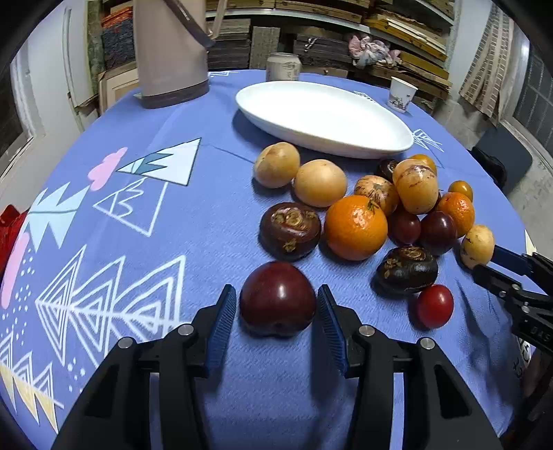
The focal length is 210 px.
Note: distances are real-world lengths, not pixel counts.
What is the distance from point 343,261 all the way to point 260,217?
72 millimetres

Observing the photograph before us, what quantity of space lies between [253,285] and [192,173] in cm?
14.6

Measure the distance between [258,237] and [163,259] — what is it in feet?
0.23

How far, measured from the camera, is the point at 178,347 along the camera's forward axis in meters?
0.06

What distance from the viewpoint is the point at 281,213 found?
0.469 feet

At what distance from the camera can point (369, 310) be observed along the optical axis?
0.12 m

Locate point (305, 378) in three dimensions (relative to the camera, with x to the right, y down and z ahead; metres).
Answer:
(0.016, 0.080, 0.099)

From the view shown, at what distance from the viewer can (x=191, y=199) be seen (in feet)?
0.56

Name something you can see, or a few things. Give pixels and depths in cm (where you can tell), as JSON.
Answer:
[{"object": "empty white oval plate", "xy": [325, 118], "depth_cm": 27.9}, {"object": "paper cup", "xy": [401, 95], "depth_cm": 37.1}, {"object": "beige thermos", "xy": [166, 52]}, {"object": "small jar", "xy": [284, 66], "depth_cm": 29.6}, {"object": "dark red plum", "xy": [278, 302], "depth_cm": 9.4}]

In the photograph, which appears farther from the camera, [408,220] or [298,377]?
[408,220]

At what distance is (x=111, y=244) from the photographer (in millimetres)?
138

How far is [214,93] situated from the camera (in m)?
0.35

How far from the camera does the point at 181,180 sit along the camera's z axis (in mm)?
186

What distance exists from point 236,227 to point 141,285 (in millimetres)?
83

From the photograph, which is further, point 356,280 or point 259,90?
point 259,90

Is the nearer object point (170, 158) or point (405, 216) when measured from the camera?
point (405, 216)

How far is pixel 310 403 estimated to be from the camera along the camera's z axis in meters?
0.09

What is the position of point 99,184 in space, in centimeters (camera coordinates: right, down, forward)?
(-20.8, -6.0, 17.9)
